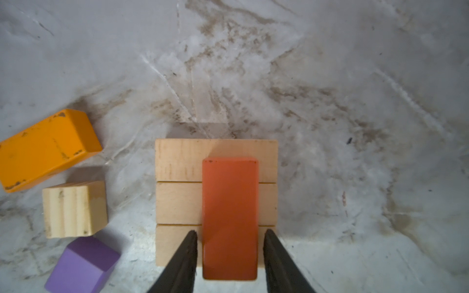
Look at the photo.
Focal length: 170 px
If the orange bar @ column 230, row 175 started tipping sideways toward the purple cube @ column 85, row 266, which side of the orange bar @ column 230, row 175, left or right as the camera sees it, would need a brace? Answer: left
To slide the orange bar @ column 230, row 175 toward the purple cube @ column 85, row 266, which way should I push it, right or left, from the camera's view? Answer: left
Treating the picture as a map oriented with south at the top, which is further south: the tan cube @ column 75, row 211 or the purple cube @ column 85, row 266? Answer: the tan cube
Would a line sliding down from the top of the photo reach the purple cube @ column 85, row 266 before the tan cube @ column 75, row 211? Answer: no
